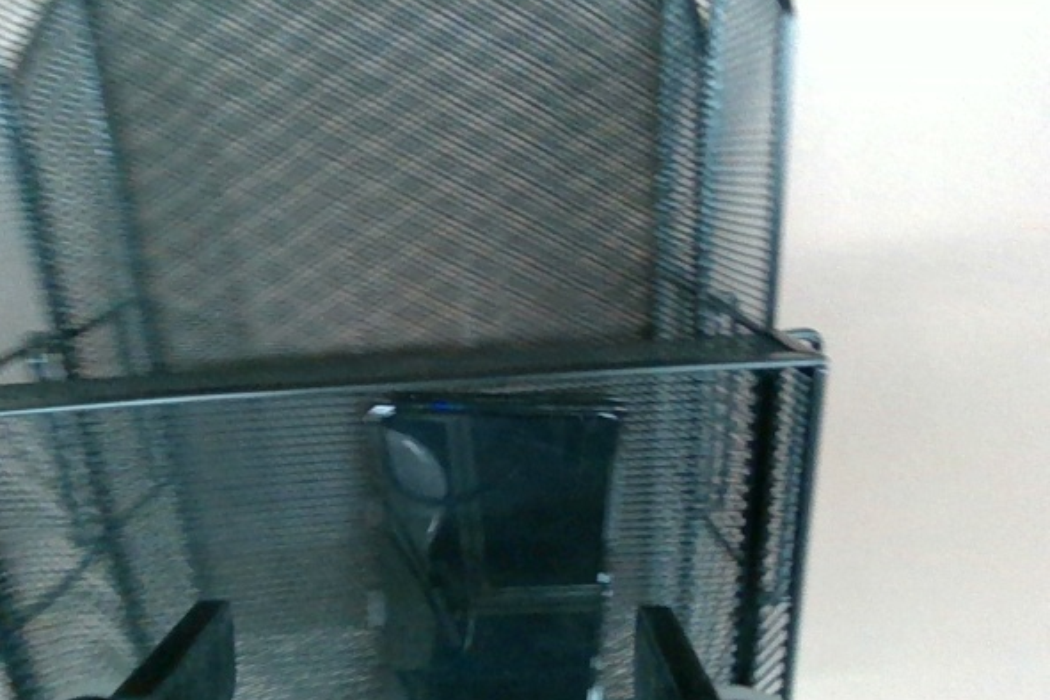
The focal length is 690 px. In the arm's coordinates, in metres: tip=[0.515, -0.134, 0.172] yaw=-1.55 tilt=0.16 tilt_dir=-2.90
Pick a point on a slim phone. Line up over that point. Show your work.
Slim phone: at (498, 549)
Spot straight below the gripper: (442, 538)
Offset right in the picture ≈ 0.017 m
Offset up in the picture ≈ -0.004 m
Picture right, in the arm's axes = (cos(yaw), sin(yaw)) = (cos(-1.55), sin(-1.55)) = (0.021, -1.000)
Picture up, in the arm's axes = (-sin(yaw), cos(yaw)) = (1.000, 0.021)
Move = offset right × picture right + offset up × picture up = 0.017 × (0.021, -1.000) + (-0.004) × (1.000, 0.021) = (-0.004, -0.017) m
Goal = tip + move = (0.515, -0.134) + (-0.004, -0.017) = (0.511, -0.151) m
Length of the move = √((-0.004)² + (-0.017)²) = 0.017 m
Already lined up (within 0.02 m)? 0.017 < 0.02, so yes
